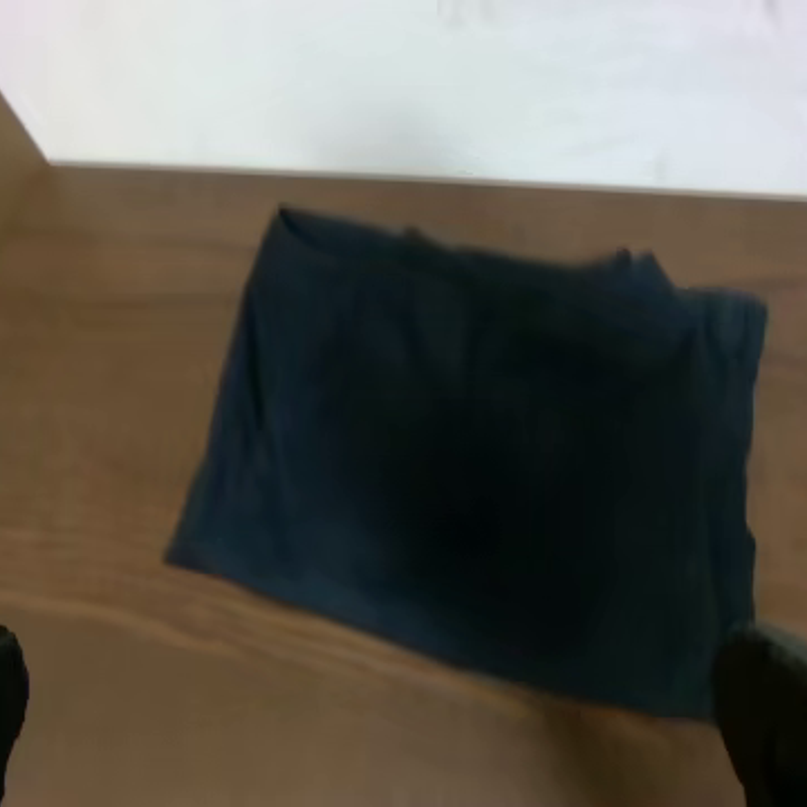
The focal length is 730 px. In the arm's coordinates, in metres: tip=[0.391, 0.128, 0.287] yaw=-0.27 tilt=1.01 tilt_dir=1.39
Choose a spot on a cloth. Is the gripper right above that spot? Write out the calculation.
Cloth: pixel (467, 489)
Spot straight below the gripper: (450, 793)
Gap right in the image ≈ 0.017 m
Gap up in the image ≈ 0.140 m
Image right, in the arm's axes = (cos(yaw), sin(yaw)) = (cos(-0.27), sin(-0.27)) = (0.964, -0.267)
Image up, in the arm's axes = (-sin(yaw), cos(yaw)) = (0.267, 0.964)
Move = gap right * image right + gap up * image up = 0.017 * (0.964, -0.267) + 0.140 * (0.267, 0.964) = (0.054, 0.130) m
Target = tip + move = (0.391, 0.128) + (0.054, 0.130) = (0.445, 0.258) m
Length of the move = sqrt(0.054^2 + 0.130^2) = 0.141 m
Lined up (within 0.02 m)? 0.141 >= 0.02, so no
